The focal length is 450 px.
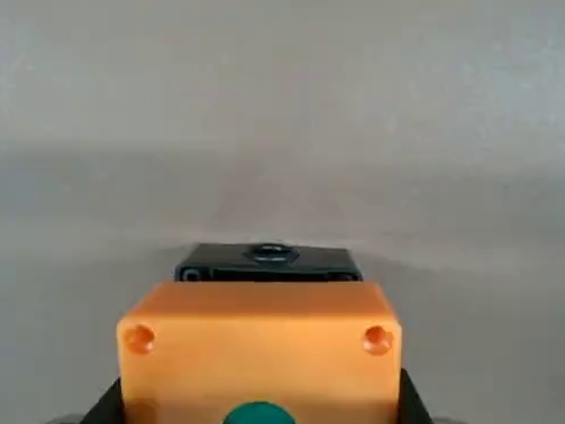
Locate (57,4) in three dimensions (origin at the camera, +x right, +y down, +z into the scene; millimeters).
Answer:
(-89, -82, 180)

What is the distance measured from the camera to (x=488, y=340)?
0.652 feet

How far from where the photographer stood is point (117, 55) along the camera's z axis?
0.183 metres

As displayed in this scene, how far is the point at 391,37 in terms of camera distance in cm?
18.0

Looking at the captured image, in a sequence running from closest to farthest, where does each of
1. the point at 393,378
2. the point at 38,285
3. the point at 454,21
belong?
1. the point at 393,378
2. the point at 454,21
3. the point at 38,285

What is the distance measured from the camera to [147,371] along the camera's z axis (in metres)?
0.116

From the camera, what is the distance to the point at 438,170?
18.7 cm

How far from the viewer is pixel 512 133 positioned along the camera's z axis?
0.184 m

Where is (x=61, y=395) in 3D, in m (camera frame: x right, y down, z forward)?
(-0.105, 0.087, 0.207)

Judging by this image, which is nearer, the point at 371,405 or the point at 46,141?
the point at 371,405

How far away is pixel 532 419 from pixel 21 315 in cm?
24.5

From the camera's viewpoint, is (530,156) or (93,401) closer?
(530,156)

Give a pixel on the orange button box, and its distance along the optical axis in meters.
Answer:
(257, 354), 0.115 meters

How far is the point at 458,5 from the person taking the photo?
6.97 inches

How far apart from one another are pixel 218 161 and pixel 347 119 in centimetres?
5.6

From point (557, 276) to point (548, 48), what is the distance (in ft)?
0.319

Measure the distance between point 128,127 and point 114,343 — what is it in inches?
3.83

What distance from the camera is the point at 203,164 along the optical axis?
0.620ft
